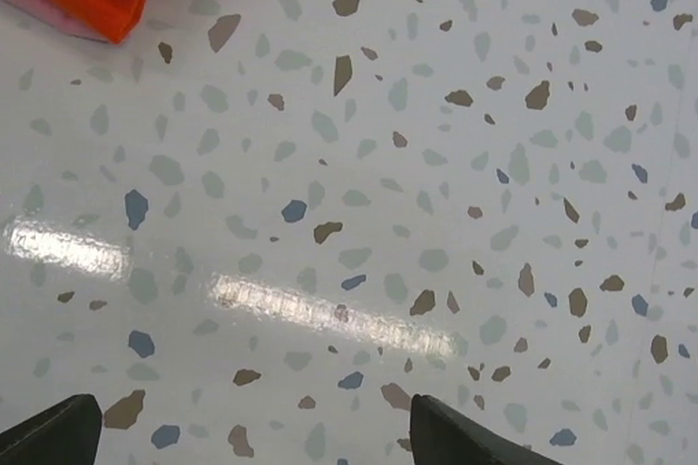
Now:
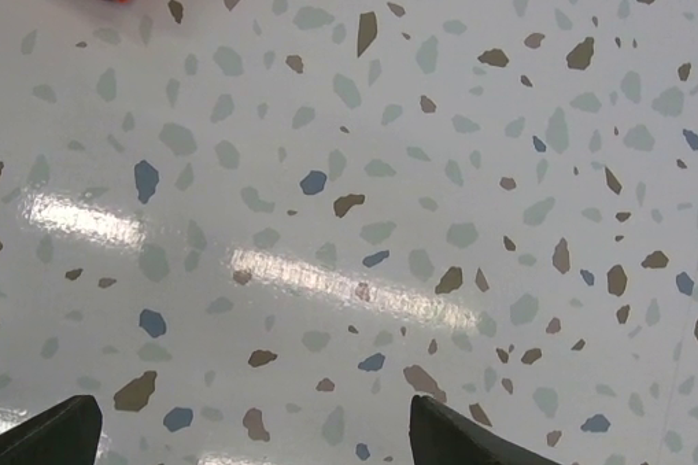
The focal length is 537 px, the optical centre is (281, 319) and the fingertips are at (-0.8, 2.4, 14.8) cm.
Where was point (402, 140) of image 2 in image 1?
[377, 172]
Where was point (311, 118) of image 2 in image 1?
[292, 152]
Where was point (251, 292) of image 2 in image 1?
[236, 314]
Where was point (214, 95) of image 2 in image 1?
[201, 129]
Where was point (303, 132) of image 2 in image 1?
[284, 164]
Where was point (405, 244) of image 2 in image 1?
[380, 269]
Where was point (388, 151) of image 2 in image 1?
[364, 182]
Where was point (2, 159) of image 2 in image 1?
out of view
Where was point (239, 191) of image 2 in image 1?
[224, 219]
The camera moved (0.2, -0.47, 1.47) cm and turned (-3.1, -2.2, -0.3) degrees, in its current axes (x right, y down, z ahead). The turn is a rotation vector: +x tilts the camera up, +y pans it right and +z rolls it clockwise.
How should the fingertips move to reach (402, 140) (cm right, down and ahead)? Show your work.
Match in image 1: (377, 172)
Lens distortion: small
Without the rotation = (377, 172) rotated by (3.1, 2.2, 0.3) degrees = (401, 140)
Shift in x = 401 − 402 = -1 px, too small to triangulate
Estimated depth ≈ 29.9 cm
Right of the camera = (x − centre x) × depth ÷ focal length = (402 − 281) × 29.9 ÷ 537 = 6.7 cm
Down from the camera = (y − centre y) × depth ÷ focal length = (140 − 319) × 29.9 ÷ 537 = -10.0 cm
From the fingertips = (right, down, depth) − fingertips = (6.7, -10.0, 29.9) − (-0.8, 2.4, 14.8) = (7.5, -12.4, 15.1) cm
Would the fingertips close on that exact spot? no
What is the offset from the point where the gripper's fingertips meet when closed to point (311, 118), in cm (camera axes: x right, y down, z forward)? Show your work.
Match in image 1: (292, 152)
Lens distortion: small
Without the rotation = (292, 152) rotated by (3.1, 2.2, 0.3) degrees = (314, 119)
Shift in x = 314 − 311 = 3 px, too small to triangulate
Estimated depth ≈ 29.0 cm
Right of the camera = (x − centre x) × depth ÷ focal length = (311 − 281) × 29.0 ÷ 537 = 1.6 cm
Down from the camera = (y − centre y) × depth ÷ focal length = (118 − 319) × 29.0 ÷ 537 = -10.9 cm
From the fingertips = (right, down, depth) − fingertips = (1.6, -10.9, 29.0) − (-0.8, 2.4, 14.8) = (2.4, -13.3, 14.2) cm
Would the fingertips close on that exact spot? no
